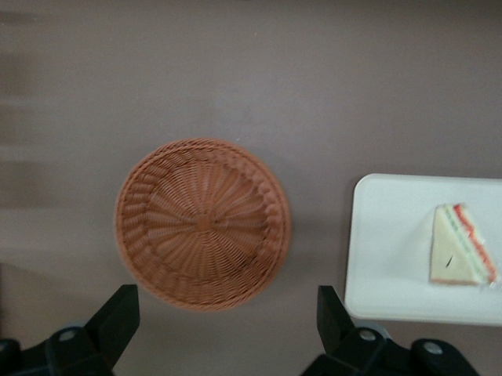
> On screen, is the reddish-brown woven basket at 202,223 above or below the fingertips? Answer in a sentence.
In the frame, the reddish-brown woven basket at 202,223 is above the fingertips.
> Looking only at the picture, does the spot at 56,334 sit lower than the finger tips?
Yes.
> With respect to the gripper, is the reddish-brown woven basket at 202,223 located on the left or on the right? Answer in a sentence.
From the hand's current position, the reddish-brown woven basket at 202,223 is to the left.
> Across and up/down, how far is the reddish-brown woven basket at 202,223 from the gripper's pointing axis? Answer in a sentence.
Aligning the claw with the reddish-brown woven basket at 202,223 in the tool frame takes 3.0 inches to the left and 2.6 inches down.
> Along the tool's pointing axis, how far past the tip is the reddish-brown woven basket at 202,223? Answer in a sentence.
Moving straight along its axis, the tool tip reaches the level of the reddish-brown woven basket at 202,223 after 14.7 inches.
